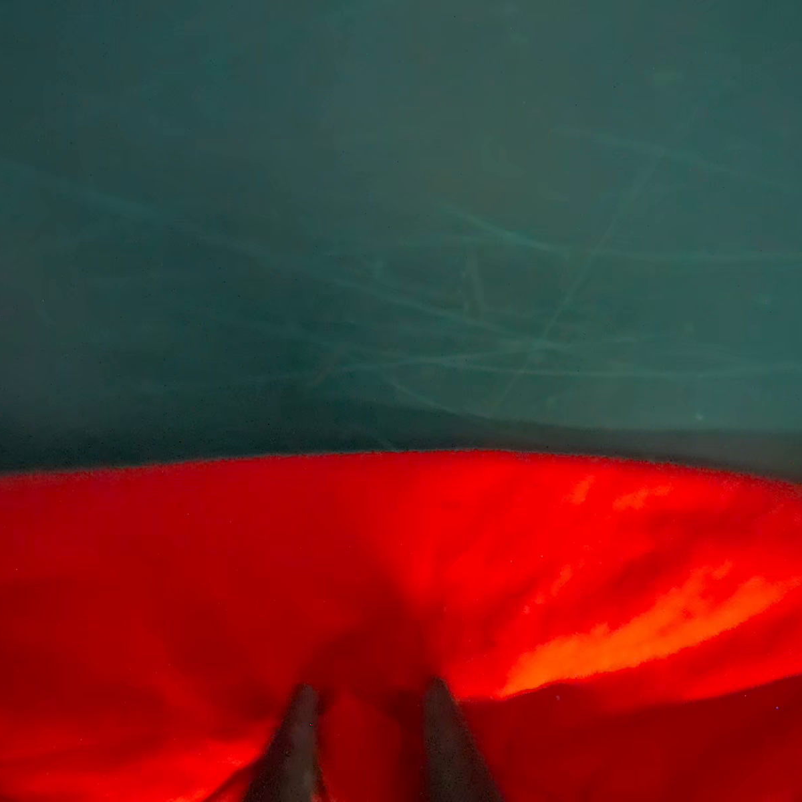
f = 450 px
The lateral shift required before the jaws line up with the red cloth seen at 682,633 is 6.9 cm right.
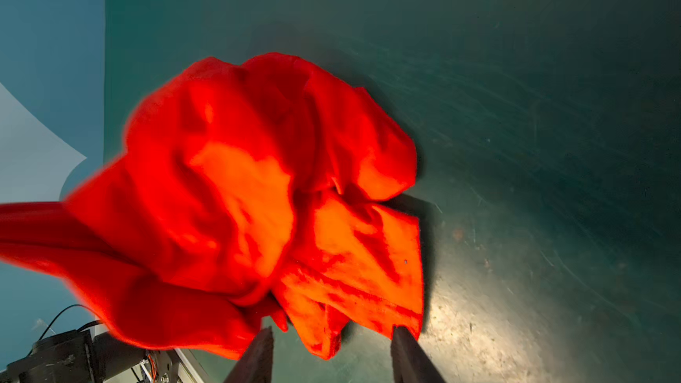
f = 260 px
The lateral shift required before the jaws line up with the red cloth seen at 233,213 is 5.6 cm left.
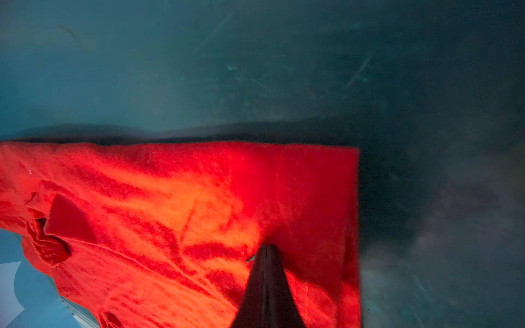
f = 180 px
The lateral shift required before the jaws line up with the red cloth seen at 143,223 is 8.1 cm left.
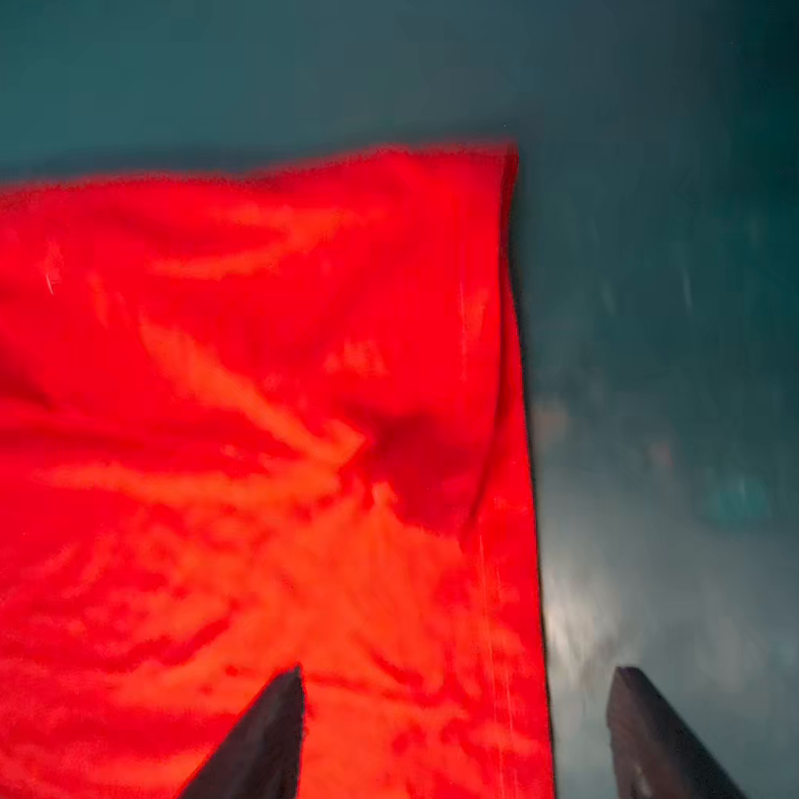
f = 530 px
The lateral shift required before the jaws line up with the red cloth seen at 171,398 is 11.9 cm left.
